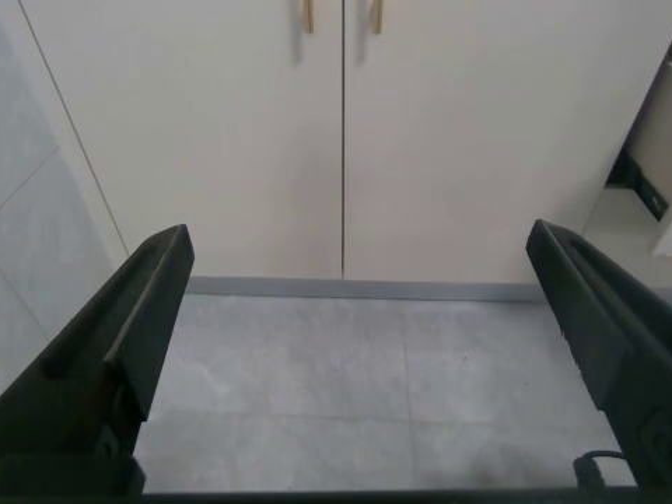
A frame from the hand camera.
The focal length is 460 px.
The range from the camera to the surface at <616, 53> is 59.5 cm.
The range from the camera to the surface at <644, 189> is 74.1 cm.
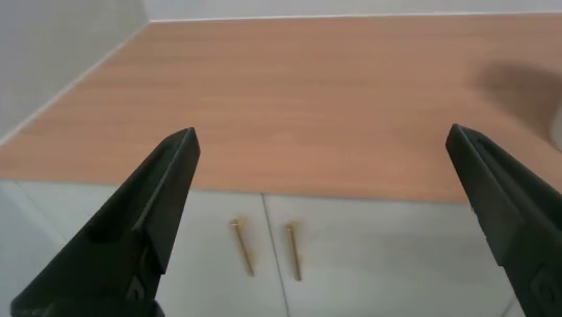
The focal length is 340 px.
The range from the camera to the surface at <334, 72> is 63.7 cm.
The range from the camera to the surface at <5, 232> is 57.6 cm.
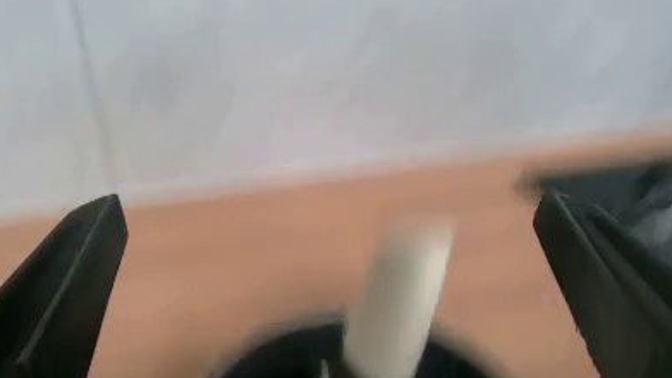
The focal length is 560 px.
The range from the camera to the surface at <110, 145> is 65.1 cm.
The range from the camera to the surface at <213, 177> is 72.2 cm.
